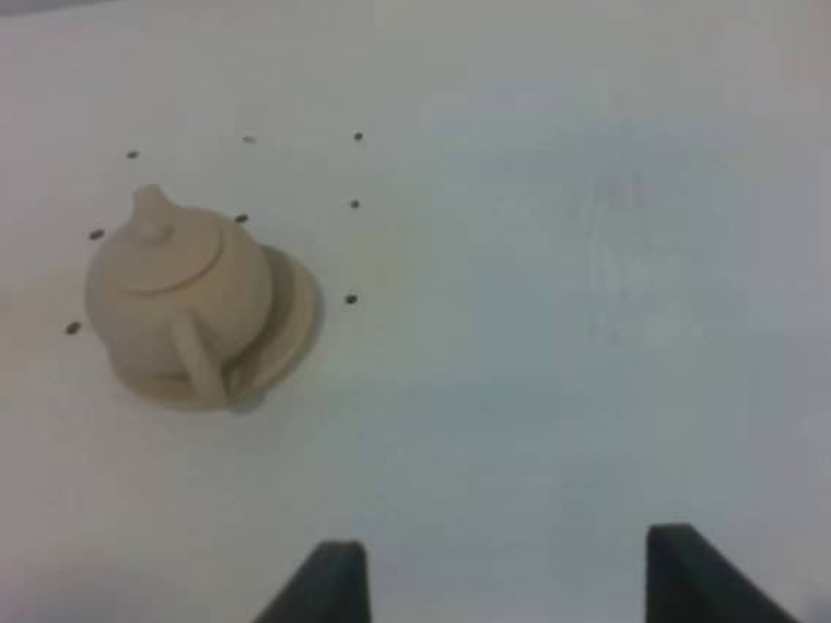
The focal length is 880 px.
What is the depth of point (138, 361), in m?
0.429
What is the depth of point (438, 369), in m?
0.463
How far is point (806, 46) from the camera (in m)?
0.562
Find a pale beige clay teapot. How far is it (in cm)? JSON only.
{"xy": [199, 310], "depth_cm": 40.6}
